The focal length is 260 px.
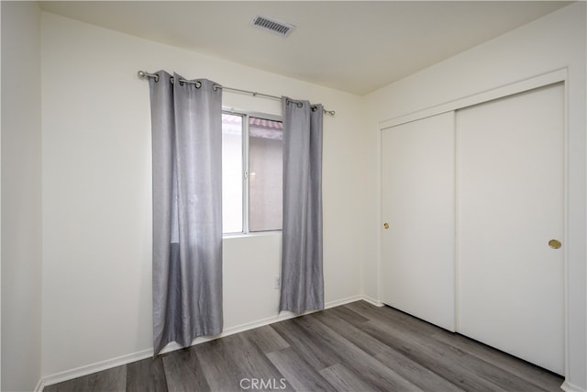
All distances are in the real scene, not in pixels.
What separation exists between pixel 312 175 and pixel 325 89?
3.43 ft

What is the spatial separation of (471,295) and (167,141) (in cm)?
292

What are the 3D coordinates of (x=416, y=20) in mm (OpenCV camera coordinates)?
(891, -1265, 1897)

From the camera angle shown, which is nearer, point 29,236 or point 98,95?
point 29,236

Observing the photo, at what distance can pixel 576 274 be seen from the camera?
5.61 ft

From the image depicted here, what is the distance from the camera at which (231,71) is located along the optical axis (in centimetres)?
250

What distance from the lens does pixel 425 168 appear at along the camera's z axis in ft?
8.83

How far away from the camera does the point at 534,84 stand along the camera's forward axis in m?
1.92

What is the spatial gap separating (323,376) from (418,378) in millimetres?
672

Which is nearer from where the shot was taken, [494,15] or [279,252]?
[494,15]

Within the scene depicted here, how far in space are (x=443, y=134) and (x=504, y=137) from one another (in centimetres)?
49

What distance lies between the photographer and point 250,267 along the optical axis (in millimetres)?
2594

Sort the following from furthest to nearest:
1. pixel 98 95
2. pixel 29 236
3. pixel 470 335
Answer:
pixel 470 335, pixel 98 95, pixel 29 236

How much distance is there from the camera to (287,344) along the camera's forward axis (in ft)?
7.57

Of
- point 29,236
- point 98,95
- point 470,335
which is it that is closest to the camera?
point 29,236

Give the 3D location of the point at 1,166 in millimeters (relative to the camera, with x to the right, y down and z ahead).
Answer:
(-1389, -140, 1250)

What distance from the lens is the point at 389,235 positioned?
3.07m

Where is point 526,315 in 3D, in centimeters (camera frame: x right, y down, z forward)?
(178, 91, 200)

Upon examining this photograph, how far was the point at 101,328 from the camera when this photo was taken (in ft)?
6.42

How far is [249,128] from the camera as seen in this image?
2.68 metres

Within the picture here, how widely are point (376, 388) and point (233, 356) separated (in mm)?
1105

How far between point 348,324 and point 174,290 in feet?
5.62

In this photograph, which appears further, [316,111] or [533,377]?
[316,111]
